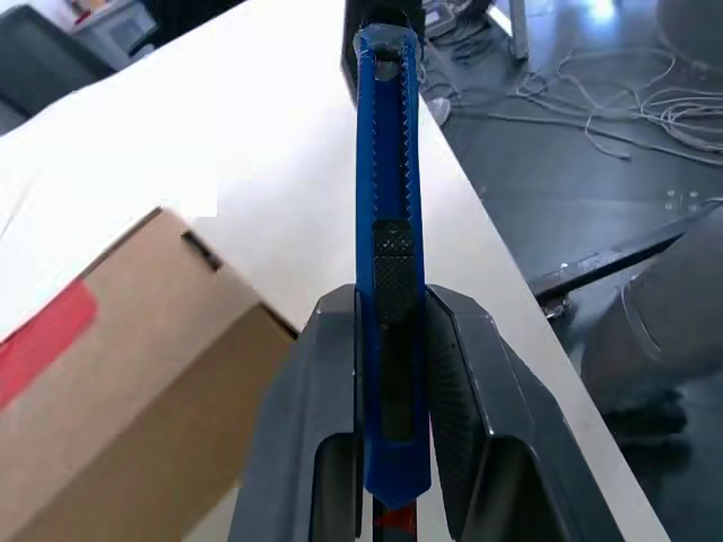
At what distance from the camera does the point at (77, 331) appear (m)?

0.156 m

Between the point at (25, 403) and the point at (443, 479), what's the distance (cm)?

14.4 cm

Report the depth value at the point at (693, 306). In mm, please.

317 mm

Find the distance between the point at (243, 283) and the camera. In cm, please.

13.7 cm

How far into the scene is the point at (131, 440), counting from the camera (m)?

0.128 m

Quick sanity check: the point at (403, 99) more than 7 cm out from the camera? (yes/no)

yes

